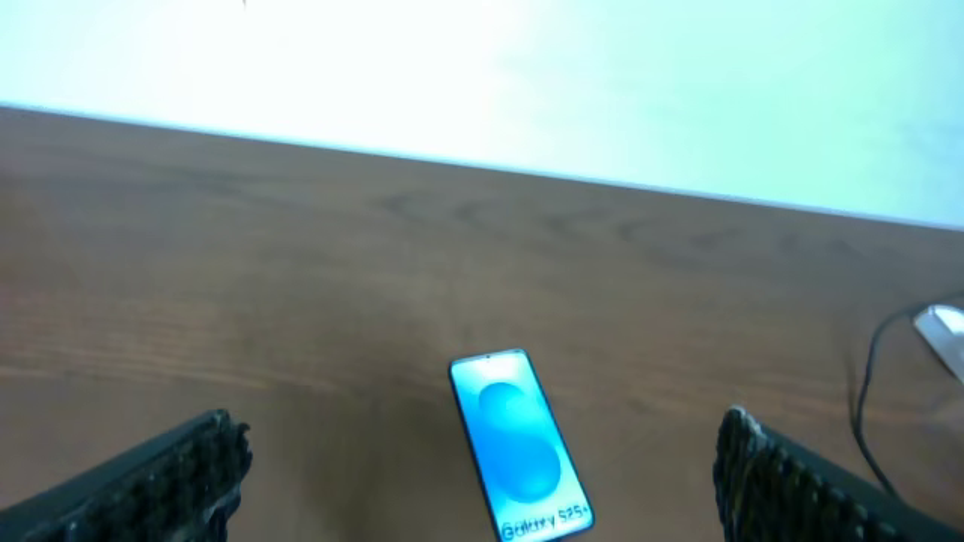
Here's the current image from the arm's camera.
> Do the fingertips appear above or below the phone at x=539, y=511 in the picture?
The fingertips appear above the phone at x=539, y=511 in the picture.
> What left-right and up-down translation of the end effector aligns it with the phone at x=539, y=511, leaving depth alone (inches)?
Move 1.6 inches to the right and 9.5 inches down to align with the phone at x=539, y=511.
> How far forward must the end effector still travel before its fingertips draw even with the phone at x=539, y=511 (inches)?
6.7 inches ahead.
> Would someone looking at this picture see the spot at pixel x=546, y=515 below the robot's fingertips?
Yes.
